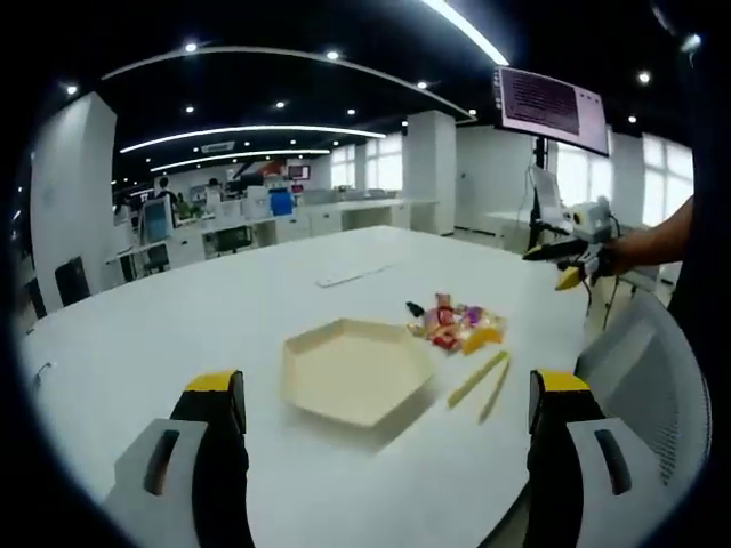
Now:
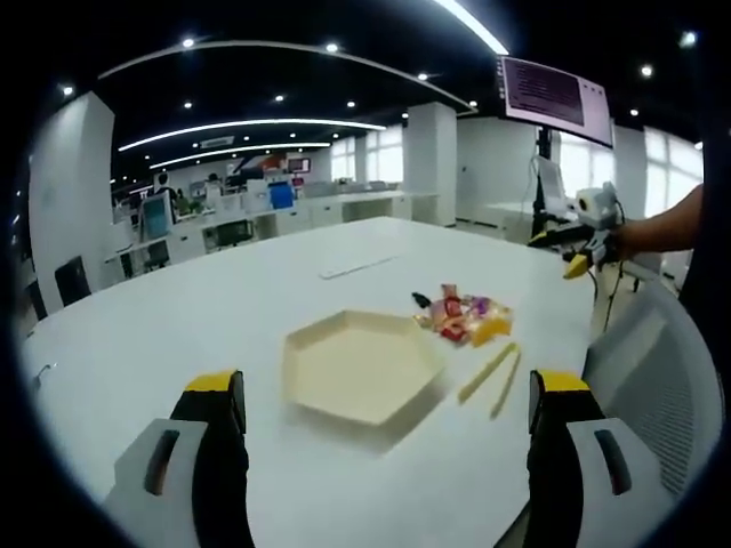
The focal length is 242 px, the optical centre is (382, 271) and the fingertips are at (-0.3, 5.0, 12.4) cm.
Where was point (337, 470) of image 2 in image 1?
[333, 468]
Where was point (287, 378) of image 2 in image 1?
[285, 381]
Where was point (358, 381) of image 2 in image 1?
[353, 386]
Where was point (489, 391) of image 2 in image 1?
[478, 396]
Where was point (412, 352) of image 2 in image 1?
[404, 359]
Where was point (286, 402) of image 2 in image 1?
[285, 403]
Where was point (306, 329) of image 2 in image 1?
[304, 335]
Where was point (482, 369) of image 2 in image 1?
[472, 376]
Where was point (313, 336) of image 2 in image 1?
[311, 342]
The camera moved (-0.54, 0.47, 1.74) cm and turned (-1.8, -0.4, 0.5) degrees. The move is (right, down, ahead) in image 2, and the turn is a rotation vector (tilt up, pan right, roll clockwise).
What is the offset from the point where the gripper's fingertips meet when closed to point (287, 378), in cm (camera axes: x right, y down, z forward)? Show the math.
Same point in image 1: (285, 381)
Lens distortion: too large to triangulate
Depth by eye: about 25.4 cm
Right of the camera: about -11.5 cm
Down from the camera: about 12.9 cm
From the fingertips = (right, down, depth) - fingertips = (-11.5, 12.9, 25.4) - (-0.3, 5.0, 12.4) = (-11.2, 7.9, 13.0) cm
Would the fingertips close on that exact spot? no
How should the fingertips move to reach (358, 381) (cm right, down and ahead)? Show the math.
Same point in image 1: (353, 386)
Lens distortion: small
Without the rotation = (353, 386) rotated by (1.8, 0.4, -0.5) degrees = (356, 377)
Disparity in y = 377 - 381 = -4 px, too small to triangulate
Depth by eye: about 28.3 cm
Right of the camera: about -3.1 cm
Down from the camera: about 14.0 cm
From the fingertips = (right, down, depth) - fingertips = (-3.1, 14.0, 28.3) - (-0.3, 5.0, 12.4) = (-2.8, 9.0, 15.9) cm
Would the fingertips close on that exact spot? no
